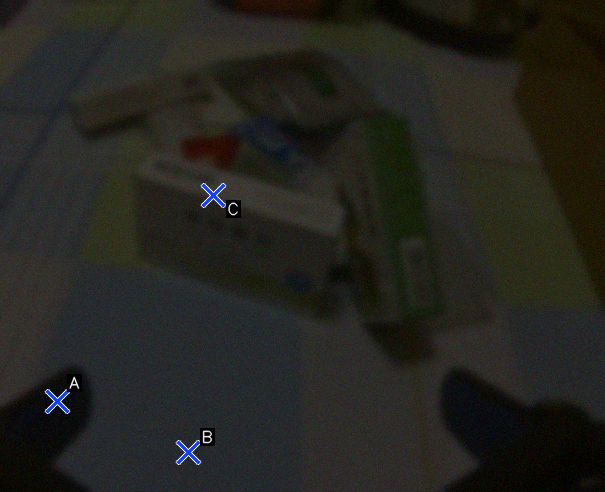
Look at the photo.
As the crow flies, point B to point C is 13.8 cm.
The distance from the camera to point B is 25.6 cm.
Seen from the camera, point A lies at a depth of 10.8 cm.
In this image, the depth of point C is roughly 28.7 cm.
